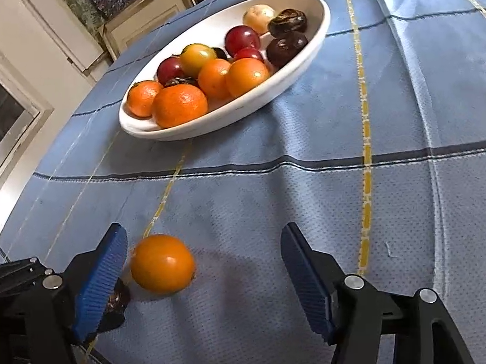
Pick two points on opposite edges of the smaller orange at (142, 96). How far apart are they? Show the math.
True size: about 4.2 cm
Edges: (134, 115), (149, 80)
Size in pixels = sqrt((149 - 134)^2 + (115 - 80)^2) = 38 px
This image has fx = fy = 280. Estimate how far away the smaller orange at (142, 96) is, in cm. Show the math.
Depth = focal length * true size / size in pixels = 280 * 4.2 / 38 = 30.9 cm
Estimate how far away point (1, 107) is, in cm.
127.6
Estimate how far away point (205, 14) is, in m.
0.553
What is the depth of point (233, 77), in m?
0.211
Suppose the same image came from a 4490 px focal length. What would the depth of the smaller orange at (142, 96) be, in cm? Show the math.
Depth = focal length * true size / size in pixels = 4490 * 4.2 / 38 = 496.3 cm
